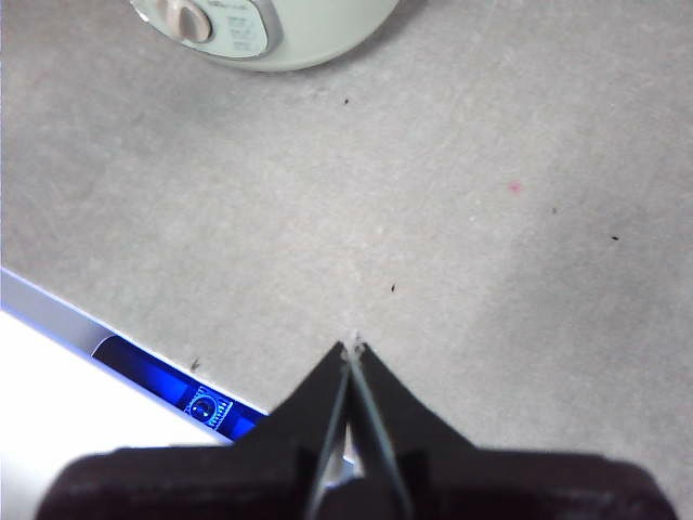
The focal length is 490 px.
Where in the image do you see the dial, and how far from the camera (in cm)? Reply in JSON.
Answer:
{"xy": [187, 20], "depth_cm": 33.3}

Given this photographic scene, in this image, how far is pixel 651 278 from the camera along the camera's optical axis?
1.295 feet

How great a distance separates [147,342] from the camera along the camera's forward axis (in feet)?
1.232

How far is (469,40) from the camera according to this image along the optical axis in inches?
17.17

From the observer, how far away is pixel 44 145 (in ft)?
1.333

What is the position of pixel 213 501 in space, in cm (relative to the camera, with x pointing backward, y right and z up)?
(-5.3, -1.5, -2.6)

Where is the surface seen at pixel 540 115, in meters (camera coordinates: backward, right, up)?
(-0.422, 0.160, 0.123)

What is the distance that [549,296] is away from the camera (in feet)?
1.281

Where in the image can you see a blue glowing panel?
(178, 392)

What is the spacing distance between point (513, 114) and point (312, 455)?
0.409m

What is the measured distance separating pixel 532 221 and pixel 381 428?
35.3 cm

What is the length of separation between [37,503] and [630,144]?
21.44 inches

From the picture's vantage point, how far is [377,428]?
8.7cm

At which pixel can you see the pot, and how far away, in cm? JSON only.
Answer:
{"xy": [270, 28], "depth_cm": 34.2}

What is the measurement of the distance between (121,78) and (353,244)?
24.6cm

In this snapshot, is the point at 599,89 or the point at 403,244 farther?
the point at 599,89

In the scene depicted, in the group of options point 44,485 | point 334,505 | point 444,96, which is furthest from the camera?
point 444,96

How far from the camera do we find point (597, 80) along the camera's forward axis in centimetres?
43.0

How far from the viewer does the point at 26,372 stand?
37.2 cm
